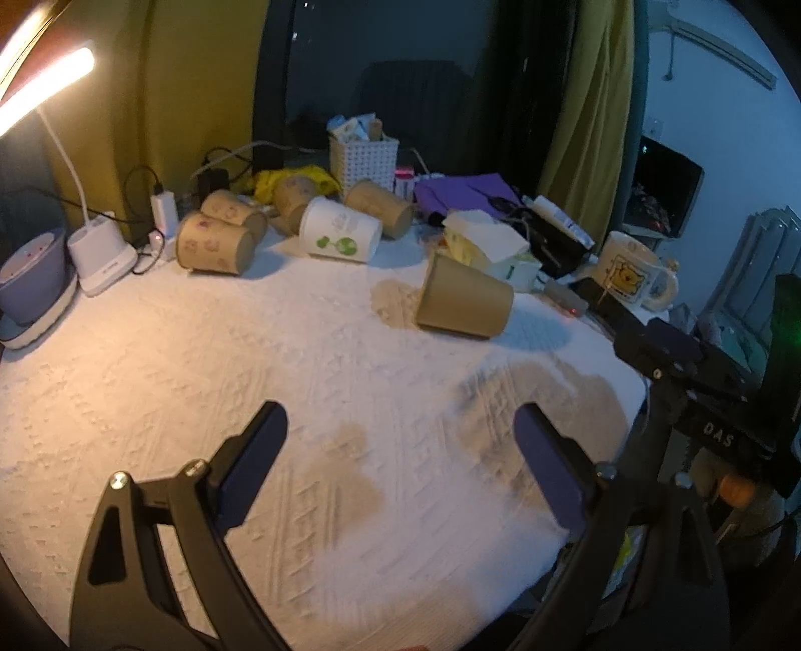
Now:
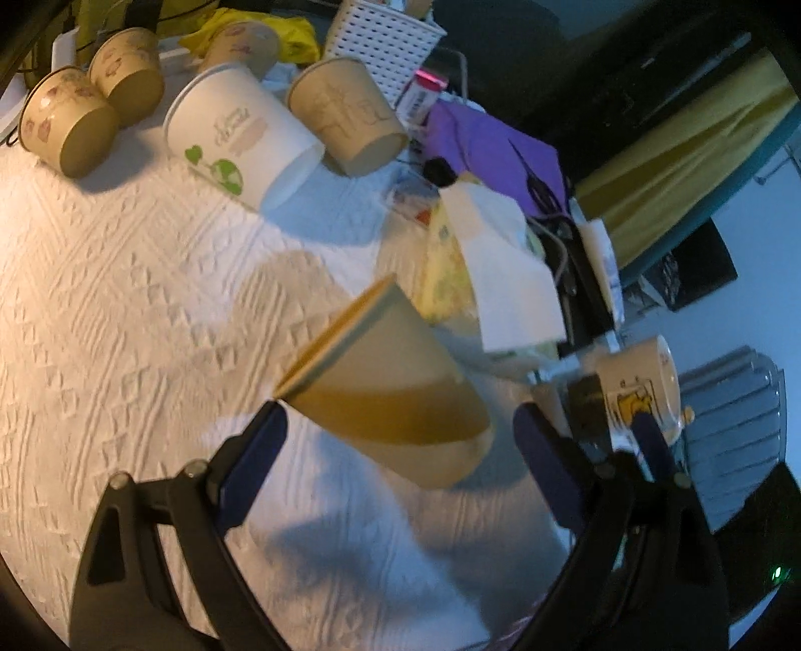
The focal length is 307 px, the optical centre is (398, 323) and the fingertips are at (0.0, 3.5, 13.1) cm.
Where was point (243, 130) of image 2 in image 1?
[348, 222]
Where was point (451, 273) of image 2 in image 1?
[464, 247]
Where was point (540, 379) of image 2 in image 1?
[545, 283]
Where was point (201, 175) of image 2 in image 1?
[323, 255]
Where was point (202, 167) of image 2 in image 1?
[329, 246]
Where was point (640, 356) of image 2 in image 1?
[607, 249]
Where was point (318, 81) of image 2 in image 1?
[357, 196]
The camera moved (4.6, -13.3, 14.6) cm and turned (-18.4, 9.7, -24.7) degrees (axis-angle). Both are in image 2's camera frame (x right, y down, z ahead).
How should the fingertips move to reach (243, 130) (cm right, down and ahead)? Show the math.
In image 1: (348, 222)
Lens distortion: too large to triangulate
Depth by eye ≈ 11.8 cm
Right of the camera ≈ -7.8 cm
Down from the camera ≈ -9.8 cm
Offset = (right, down, depth) − fingertips = (-7.8, -9.8, 11.8) − (0.0, 3.5, 13.1) = (-7.8, -13.3, -1.3) cm
Is that point where the fingertips would close? no
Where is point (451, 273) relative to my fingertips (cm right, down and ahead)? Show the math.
In image 1: (464, 247)
Lens distortion: small
Corrected for the turn = (464, 247) rotated by (18.4, -9.7, 24.7) degrees = (467, 166)
Shift in y = 166 − 273 = -107 px
Pixels from centre = 166 − 323 = -157 px
Depth = (focal length × move down − pixels from centre × move ahead) / shift = (307 × (-13.3) − (-157) × 14.6) / (-107) = (-4083.1 − (-2292.2)) / (-107) = -1790.9 / (-107) = 16.7 cm
Right of the camera = (x − centre x) × depth / focal length = (451 − 398) × 16.7 / 307 = 2.9 cm
Down from the camera = (y − centre y) × depth / focal length = (273 − 323) × 16.7 / 307 = -2.7 cm
Offset = (right, down, depth) − fingertips = (2.9, -2.7, 16.7) − (0.0, 3.5, 13.1) = (2.9, -6.2, 3.6) cm
Is that point where the fingertips would close? no
